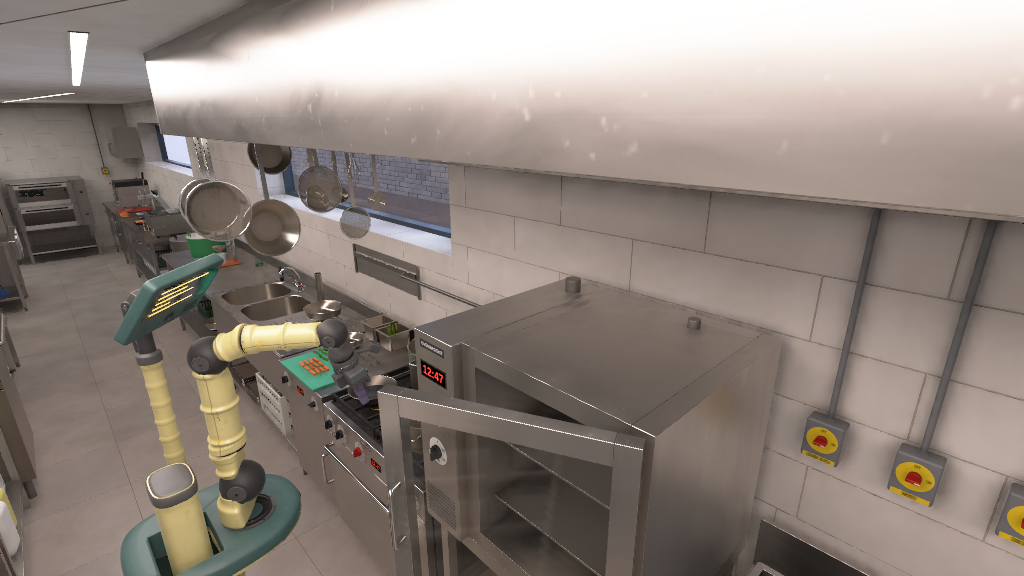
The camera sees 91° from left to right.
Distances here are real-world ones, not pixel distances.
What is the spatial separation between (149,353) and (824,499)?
1.985 meters

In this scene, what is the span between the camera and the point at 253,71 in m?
1.224

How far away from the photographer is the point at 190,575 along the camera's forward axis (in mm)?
1255

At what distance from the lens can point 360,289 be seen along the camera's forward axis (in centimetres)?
366.0

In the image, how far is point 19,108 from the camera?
821.9 centimetres

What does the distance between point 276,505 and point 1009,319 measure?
1941 millimetres

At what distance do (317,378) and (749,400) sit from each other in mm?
2176

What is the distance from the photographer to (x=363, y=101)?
34.85 inches

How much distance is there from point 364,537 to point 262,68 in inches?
89.74

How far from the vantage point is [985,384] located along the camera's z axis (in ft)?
4.043

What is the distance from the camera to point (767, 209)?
59.32 inches

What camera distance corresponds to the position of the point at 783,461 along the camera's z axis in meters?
1.647

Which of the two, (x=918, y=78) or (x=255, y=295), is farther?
(x=255, y=295)

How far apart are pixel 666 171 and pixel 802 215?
3.813 ft

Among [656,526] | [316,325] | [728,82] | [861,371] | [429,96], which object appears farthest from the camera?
[861,371]

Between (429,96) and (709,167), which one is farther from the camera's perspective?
(429,96)

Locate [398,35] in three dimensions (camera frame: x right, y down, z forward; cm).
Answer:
(-17.2, -38.2, 76.8)

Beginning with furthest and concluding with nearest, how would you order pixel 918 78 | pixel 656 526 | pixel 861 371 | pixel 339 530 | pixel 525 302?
1. pixel 339 530
2. pixel 525 302
3. pixel 861 371
4. pixel 656 526
5. pixel 918 78

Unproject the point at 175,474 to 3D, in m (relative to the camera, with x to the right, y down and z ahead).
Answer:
(-0.862, 0.478, 1.299)

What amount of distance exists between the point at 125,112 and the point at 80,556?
9.032 metres

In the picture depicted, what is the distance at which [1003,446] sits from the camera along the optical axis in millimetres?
1234

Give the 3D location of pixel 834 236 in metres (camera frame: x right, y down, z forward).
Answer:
(0.887, -0.142, 1.395)

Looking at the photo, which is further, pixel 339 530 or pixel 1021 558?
pixel 339 530
